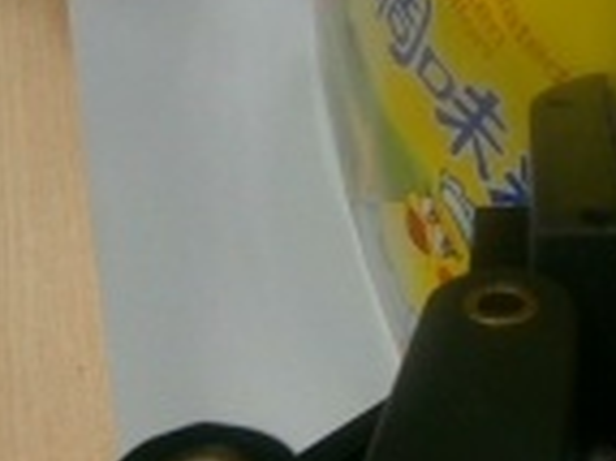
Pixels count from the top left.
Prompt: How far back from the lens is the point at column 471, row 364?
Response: The camera is 6.5 centimeters from the point at column 471, row 364.

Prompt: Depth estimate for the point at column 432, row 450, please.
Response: The depth is 5.9 centimeters.

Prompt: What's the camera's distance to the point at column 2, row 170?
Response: It's roughly 28.7 centimeters from the lens.

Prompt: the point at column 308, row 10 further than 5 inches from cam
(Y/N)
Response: Y.

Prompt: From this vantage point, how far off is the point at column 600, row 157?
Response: It's 8.3 centimeters away.

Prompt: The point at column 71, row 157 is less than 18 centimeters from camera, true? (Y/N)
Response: N.

